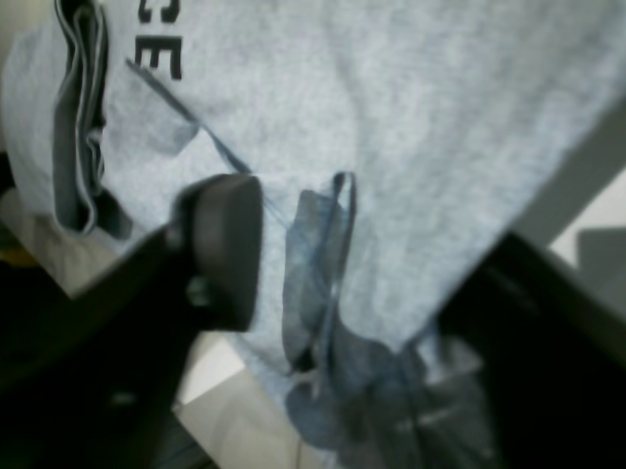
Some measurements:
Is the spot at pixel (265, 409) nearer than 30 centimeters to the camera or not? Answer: yes
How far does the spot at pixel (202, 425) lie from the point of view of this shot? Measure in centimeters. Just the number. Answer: 24.8
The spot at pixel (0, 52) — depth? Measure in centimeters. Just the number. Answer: 42.1
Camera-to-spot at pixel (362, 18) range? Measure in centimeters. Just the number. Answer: 10.9
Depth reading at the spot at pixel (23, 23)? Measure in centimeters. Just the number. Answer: 34.3
